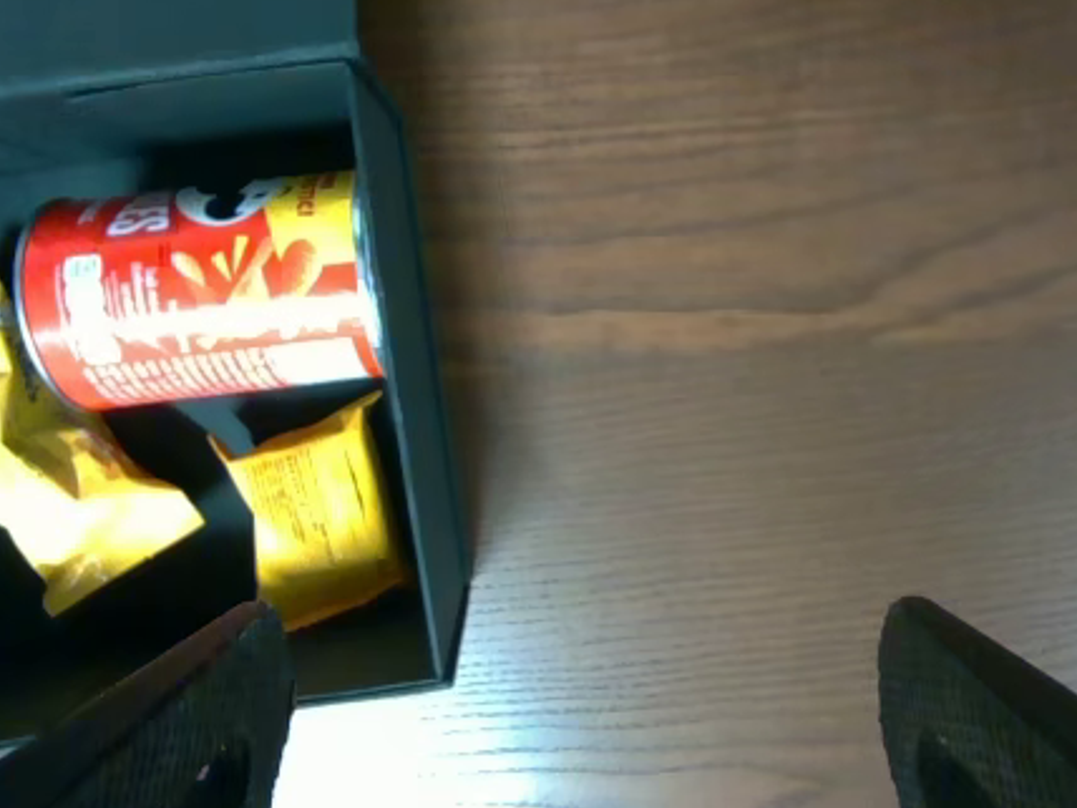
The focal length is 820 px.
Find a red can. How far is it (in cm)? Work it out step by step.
Location: (189, 290)
Edges: (19, 313), (363, 272)
Apparent size = √((363 - 19)² + (313 - 272)²) = 346 px
Actual size ≈ 9.8 cm
Distance from the camera = focal length × actual size / apparent size = 820 × 9.8 / 346 = 23.2 cm
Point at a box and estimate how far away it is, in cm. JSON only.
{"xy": [33, 61], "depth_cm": 21.8}
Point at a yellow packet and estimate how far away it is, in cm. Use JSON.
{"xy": [89, 517], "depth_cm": 26.6}
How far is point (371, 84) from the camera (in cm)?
24.1
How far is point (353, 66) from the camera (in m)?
0.22
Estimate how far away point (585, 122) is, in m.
0.30
